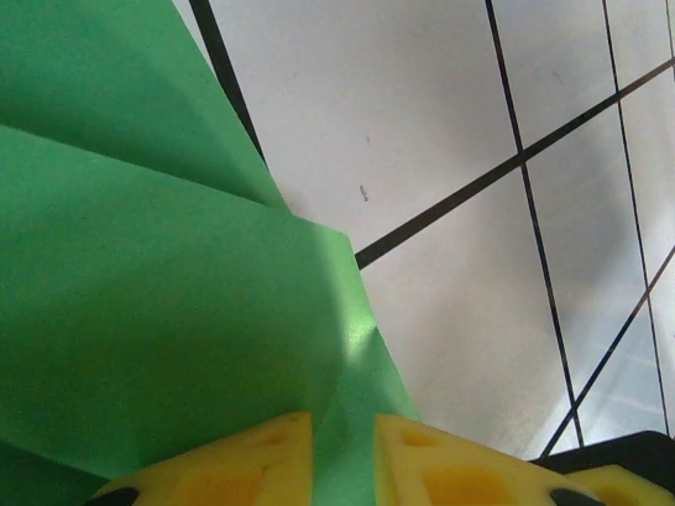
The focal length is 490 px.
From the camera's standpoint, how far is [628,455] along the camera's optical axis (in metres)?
0.11

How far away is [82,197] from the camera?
6.6cm

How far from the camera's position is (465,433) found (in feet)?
0.46

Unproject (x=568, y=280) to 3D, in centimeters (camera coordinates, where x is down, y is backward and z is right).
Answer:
(1.0, -18.6, 8.8)

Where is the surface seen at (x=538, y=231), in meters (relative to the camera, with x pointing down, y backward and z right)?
(-0.007, -0.170, 0.070)

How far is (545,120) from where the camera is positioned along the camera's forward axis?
17.5 cm

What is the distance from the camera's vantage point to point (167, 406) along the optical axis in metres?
0.07

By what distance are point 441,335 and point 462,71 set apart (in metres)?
0.07

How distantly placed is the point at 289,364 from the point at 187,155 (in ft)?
0.13

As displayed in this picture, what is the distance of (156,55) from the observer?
7.9 cm

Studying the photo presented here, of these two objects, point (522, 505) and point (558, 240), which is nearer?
point (522, 505)

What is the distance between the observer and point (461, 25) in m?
0.14

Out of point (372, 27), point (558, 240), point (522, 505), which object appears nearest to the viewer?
point (522, 505)

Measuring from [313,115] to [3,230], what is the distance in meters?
0.06

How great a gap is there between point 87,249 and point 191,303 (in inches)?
0.66

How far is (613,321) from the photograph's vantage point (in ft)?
0.72

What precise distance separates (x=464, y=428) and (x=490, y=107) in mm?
96

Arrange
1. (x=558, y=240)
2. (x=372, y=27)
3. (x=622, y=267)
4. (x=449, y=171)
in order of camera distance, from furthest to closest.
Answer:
(x=622, y=267) → (x=558, y=240) → (x=449, y=171) → (x=372, y=27)

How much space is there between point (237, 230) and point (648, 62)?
26.9cm

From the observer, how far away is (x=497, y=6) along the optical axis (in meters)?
0.15

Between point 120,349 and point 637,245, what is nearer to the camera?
point 120,349

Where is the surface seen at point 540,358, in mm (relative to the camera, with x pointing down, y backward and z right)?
(37, -170, 71)

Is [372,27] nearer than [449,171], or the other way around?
[372,27]
